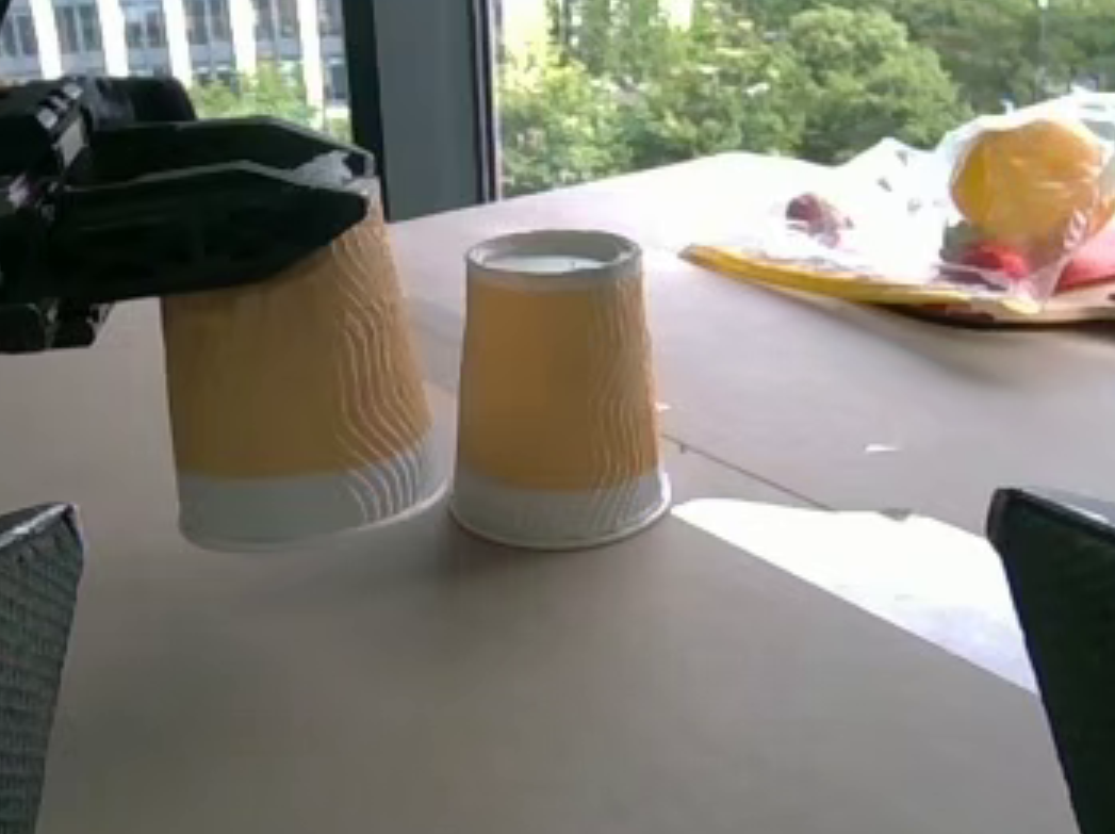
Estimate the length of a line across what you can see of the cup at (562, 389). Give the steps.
Physical size ~ 6.0 cm
Edge pixels: (461, 389), (653, 389)
Size in the image = 653 - 461 = 192 px
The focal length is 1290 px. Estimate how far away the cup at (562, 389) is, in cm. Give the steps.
Distance from the camera = focal length * physical size / size in the image = 1290 * 6.0 / 192 = 40.3 cm
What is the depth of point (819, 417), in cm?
48.5
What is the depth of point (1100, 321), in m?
0.572
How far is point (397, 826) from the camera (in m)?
0.289
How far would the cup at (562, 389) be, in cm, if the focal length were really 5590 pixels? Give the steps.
Distance from the camera = focal length * physical size / size in the image = 5590 * 6.0 / 192 = 174.7 cm
